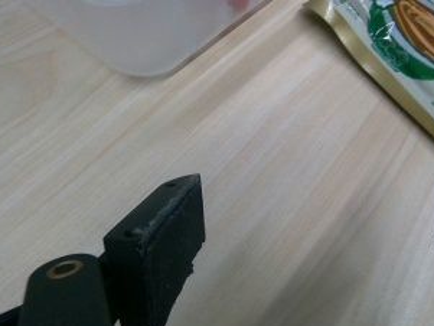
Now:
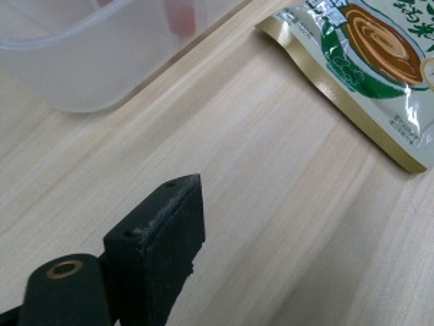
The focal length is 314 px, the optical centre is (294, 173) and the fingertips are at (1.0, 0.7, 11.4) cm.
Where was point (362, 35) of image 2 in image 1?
[408, 18]
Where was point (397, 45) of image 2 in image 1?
out of view
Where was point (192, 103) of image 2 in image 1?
[242, 74]
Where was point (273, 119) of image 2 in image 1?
[319, 93]
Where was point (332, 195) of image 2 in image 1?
[376, 168]
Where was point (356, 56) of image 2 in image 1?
[402, 38]
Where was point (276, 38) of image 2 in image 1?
[322, 16]
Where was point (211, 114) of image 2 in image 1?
[260, 86]
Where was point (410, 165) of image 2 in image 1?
out of view
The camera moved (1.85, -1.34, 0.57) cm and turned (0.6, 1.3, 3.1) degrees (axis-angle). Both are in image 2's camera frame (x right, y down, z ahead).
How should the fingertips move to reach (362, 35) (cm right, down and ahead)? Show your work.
Match in image 1: (408, 18)
Lens distortion: small
Without the rotation = (408, 18) rotated by (-0.6, -1.3, -3.1) degrees = (391, 18)
Shift in x = 391 - 362 = 29 px
Pixels from centre = 391 - 294 = 97 px
Depth = (focal length × move right - pixels from centre × move ahead) / shift = (314 × 1.85 - 97 × 0.57) / 29 = (580.9 - 55.29) / 29 = 525.61 / 29 = 18.1 cm
Right of the camera = (x - centre x) × depth / focal length = (362 - 294) × 18.1 / 314 = 3.9 cm
Down from the camera = (y - centre y) × depth / focal length = (35 - 173) × 18.1 / 314 = -8.0 cm
From the fingertips = (right, down, depth) - fingertips = (3.9, -8.0, 18.1) - (1.0, 0.7, 11.4) = (2.9, -8.7, 6.7) cm
Between the fingers? no
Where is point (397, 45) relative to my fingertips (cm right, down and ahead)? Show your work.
Match in image 1: out of view, so can't triangulate
Depth by eye ≈ 19.2 cm
Right of the camera = (x - centre x) × depth / focal length = (397 - 294) × 19.2 / 314 = 6.3 cm
Down from the camera = (y - centre y) × depth / focal length = (45 - 173) × 19.2 / 314 = -7.8 cm
From the fingertips = (right, down, depth) - fingertips = (6.3, -7.8, 19.2) - (1.0, 0.7, 11.4) = (5.3, -8.5, 7.8) cm
Between the fingers? no
